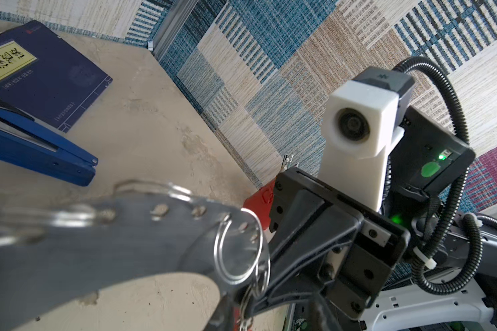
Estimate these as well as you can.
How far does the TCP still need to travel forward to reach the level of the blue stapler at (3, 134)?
192 mm forward.
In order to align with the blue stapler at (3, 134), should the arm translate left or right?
The blue stapler at (3, 134)? left.
